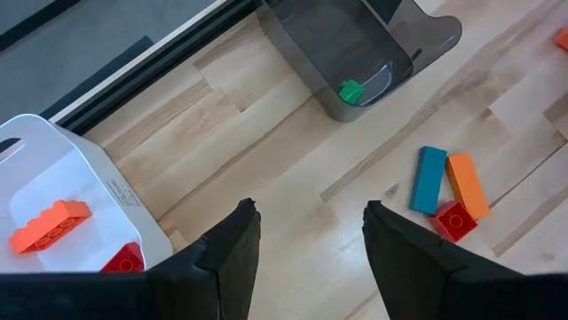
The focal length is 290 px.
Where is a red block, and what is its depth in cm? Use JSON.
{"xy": [453, 221], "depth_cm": 30.3}
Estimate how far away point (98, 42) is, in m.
1.27
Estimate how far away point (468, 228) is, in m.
0.30
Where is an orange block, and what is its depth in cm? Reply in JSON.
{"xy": [59, 219], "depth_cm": 28.5}
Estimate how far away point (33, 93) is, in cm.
124.8
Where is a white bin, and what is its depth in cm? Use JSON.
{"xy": [58, 168], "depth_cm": 33.1}
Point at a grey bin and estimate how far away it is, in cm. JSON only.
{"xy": [367, 41], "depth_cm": 35.2}
